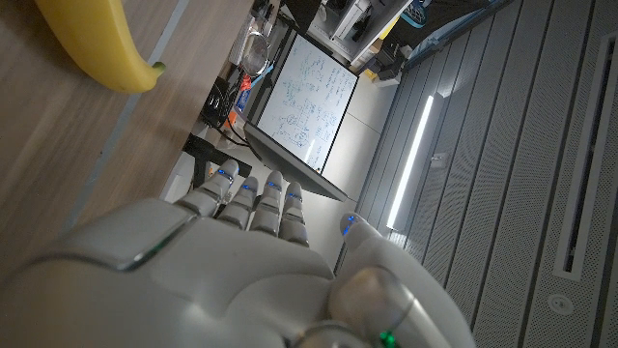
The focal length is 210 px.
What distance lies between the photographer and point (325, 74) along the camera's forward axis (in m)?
2.15

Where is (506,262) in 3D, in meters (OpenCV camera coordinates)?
(1.070, 0.407, 1.137)

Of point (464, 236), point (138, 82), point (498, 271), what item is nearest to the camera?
point (138, 82)

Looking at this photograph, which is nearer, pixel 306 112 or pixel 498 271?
pixel 498 271

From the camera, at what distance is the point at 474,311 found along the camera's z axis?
1.18 metres

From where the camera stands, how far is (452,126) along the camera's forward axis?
1.77 meters

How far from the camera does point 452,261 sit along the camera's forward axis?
1.39 metres

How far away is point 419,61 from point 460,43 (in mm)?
461

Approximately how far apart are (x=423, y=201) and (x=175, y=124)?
1.84 m

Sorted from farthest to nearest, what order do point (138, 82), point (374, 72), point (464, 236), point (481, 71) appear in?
1. point (374, 72)
2. point (481, 71)
3. point (464, 236)
4. point (138, 82)

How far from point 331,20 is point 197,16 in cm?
232.9

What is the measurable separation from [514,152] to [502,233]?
1.549ft

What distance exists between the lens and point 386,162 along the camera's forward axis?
2.35 metres

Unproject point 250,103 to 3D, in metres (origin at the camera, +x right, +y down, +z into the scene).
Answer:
(-0.503, -0.645, 1.983)

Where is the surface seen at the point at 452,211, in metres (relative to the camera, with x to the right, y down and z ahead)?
(1.040, 0.208, 1.510)

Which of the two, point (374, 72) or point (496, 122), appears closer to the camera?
point (496, 122)

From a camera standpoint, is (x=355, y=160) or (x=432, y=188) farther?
(x=355, y=160)

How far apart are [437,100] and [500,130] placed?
623mm

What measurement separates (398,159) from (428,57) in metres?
1.14

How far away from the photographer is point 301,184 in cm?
70.3

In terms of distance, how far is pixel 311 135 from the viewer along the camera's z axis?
2125 mm

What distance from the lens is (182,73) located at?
0.33m

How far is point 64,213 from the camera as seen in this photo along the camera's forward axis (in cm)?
21.0
